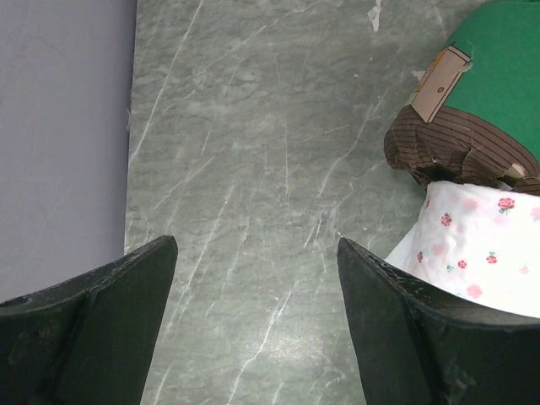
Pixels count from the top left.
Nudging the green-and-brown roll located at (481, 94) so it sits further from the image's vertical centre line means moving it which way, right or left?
right
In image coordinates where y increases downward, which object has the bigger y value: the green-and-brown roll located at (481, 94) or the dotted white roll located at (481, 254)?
the dotted white roll
